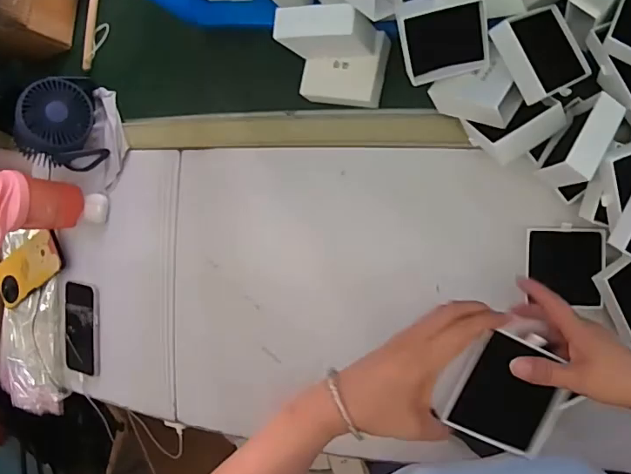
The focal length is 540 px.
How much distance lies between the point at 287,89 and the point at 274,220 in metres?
0.17

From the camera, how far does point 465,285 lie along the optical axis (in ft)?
1.94

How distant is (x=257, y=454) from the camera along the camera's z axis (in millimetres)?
375

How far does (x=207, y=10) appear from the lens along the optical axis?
2.235ft

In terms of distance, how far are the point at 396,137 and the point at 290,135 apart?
0.439 ft

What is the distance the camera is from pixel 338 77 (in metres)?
0.62

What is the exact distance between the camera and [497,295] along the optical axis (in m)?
0.58

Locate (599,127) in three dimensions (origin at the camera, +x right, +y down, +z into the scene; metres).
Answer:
(0.262, -0.103, 0.440)

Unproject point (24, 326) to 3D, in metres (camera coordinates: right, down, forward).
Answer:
(-0.508, 0.153, 0.816)

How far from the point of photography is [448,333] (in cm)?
38.6

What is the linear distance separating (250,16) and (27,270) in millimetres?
543

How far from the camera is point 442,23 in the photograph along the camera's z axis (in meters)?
0.50

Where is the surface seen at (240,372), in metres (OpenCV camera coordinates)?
(-0.104, 0.181, 0.700)

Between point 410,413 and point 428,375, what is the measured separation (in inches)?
1.25

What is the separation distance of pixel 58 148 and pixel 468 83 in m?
0.58

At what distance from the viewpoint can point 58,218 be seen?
0.78m

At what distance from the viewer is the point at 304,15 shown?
539mm
